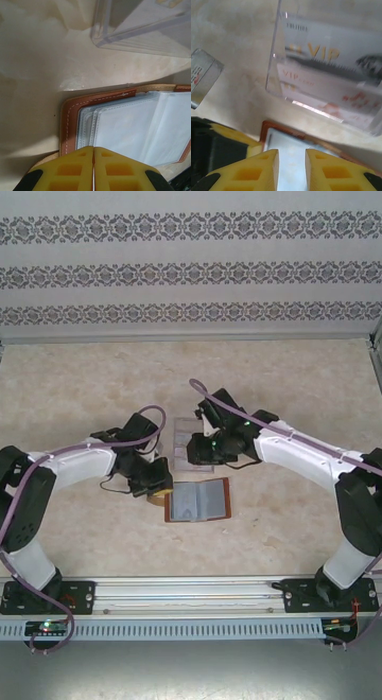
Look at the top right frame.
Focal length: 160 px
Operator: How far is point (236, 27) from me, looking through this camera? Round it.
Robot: 21 centimeters
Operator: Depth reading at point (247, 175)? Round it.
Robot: 7 centimeters
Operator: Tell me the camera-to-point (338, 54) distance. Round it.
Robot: 12 centimeters
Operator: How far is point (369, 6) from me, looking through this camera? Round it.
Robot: 15 centimeters
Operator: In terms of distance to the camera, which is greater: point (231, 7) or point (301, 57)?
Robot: Point (231, 7)
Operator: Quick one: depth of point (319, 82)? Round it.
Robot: 13 centimeters
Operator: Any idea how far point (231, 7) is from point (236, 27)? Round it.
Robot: 3 centimeters
